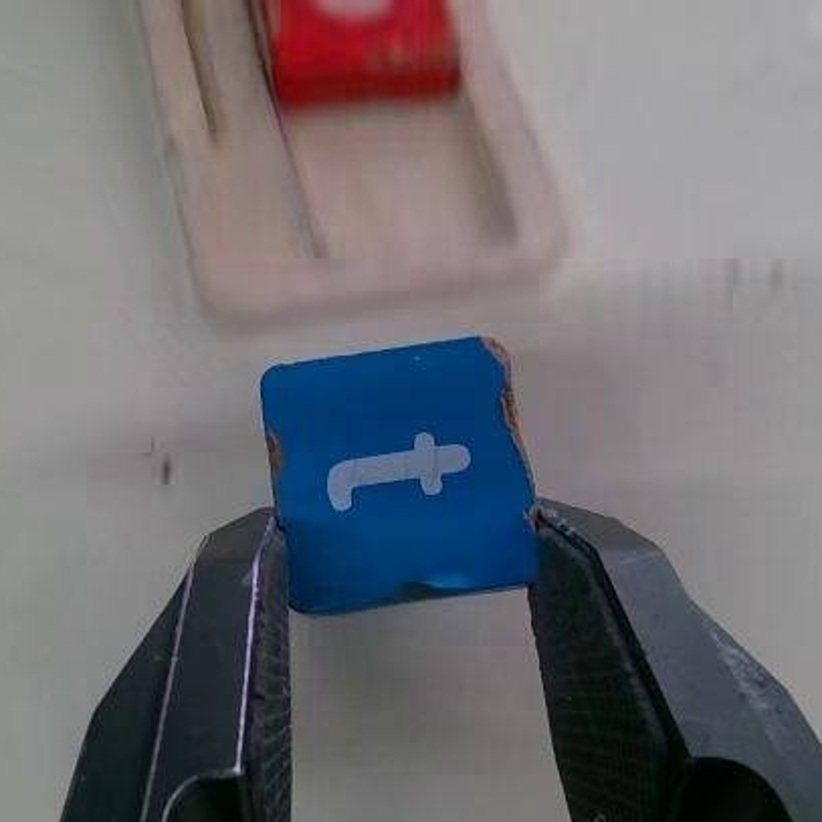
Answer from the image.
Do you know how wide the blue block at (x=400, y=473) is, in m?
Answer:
0.031 m.
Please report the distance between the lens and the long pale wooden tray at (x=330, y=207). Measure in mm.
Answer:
135 mm.
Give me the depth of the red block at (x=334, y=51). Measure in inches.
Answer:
5.3 in.
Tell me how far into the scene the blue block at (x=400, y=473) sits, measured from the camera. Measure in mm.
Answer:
99 mm.
